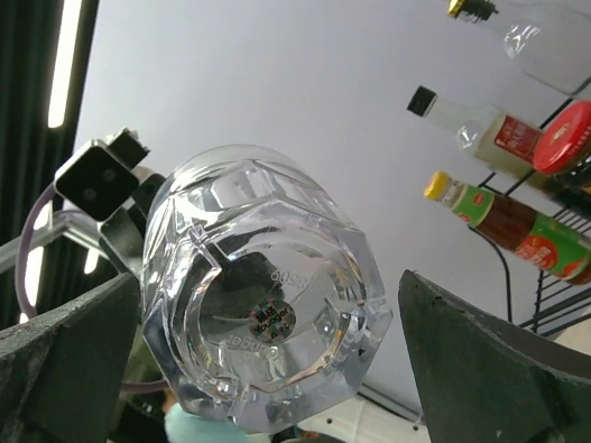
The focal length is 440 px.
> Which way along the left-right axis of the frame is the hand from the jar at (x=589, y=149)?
left
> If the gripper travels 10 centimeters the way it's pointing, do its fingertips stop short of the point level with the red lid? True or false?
true
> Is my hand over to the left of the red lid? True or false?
true
